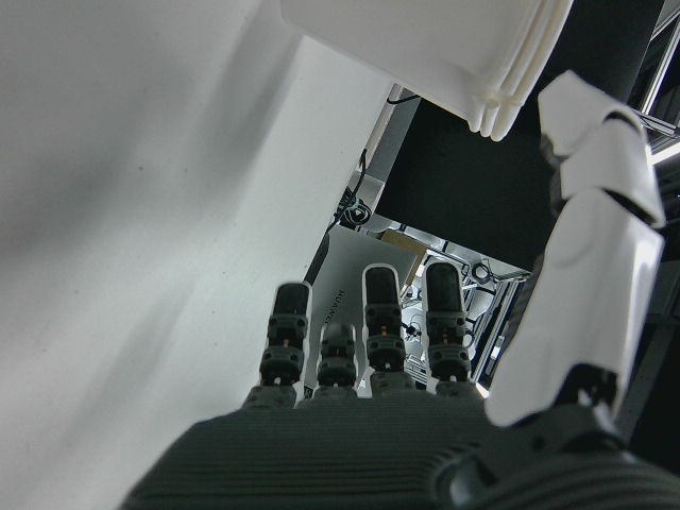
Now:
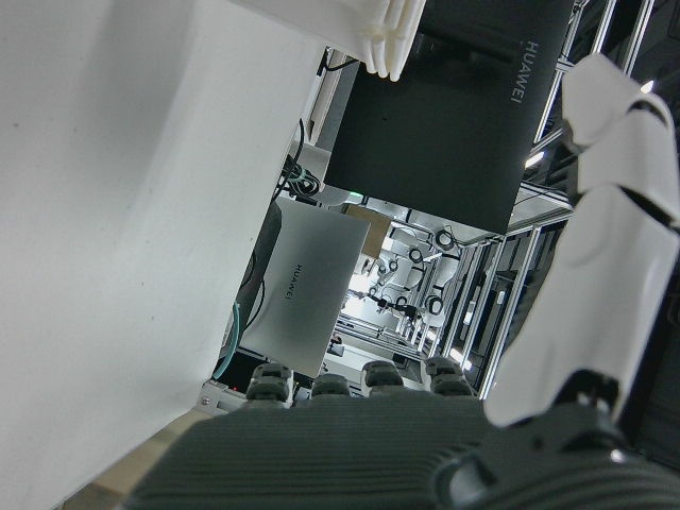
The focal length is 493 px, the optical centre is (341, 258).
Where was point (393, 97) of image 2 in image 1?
[453, 133]
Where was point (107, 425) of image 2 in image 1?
[162, 447]
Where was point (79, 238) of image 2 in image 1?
[171, 271]
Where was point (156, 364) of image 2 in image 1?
[210, 388]
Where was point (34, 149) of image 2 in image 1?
[151, 189]
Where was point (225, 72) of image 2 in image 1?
[311, 111]
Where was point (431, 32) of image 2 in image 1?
hidden
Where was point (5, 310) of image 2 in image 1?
[102, 340]
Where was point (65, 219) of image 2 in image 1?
[163, 253]
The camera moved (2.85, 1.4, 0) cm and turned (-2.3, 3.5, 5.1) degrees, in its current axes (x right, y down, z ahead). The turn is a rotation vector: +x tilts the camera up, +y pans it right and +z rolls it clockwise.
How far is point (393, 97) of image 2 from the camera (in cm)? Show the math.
In image 1: (453, 133)
Lens distortion: small
With the camera's turn undone = (453, 133) rotated by (2.3, -3.5, -5.1) degrees = (410, 105)
Shift in x = 410 - 393 = 17 px
Pixels from centre = 410 - 341 = 69 px
Depth = (focal length * move right - pixels from centre * move ahead) / shift = (493 * 2.85 - 69 * 0) / 17 = (1405.05 - 0) / 17 = 1405.05 / 17 = 82.6 cm
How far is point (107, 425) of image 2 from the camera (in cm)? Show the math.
In image 1: (162, 447)
Lens distortion: small
With the camera's turn undone = (162, 447) rotated by (2.3, -3.5, -5.1) degrees = (147, 445)
Shift in x = 147 - 107 = 40 px
Pixels from centre = 147 - 341 = -194 px
Depth = (focal length * move right - pixels from centre * move ahead) / shift = (493 * 2.85 - (-194) * 0) / 40 = (1405.05 - 0) / 40 = 1405.05 / 40 = 35.1 cm
